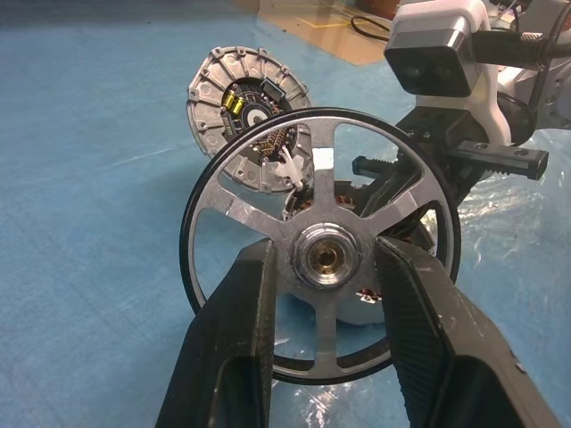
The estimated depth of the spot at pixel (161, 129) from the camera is 293 millimeters.
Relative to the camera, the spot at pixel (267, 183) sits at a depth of 178 millimeters.
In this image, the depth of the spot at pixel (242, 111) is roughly 178 millimeters.
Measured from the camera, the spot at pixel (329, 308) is 102 millimeters away.
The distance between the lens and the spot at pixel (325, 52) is 595 millimeters.
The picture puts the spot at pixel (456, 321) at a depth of 62 millimeters.
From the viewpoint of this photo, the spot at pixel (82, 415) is 131 millimeters away.
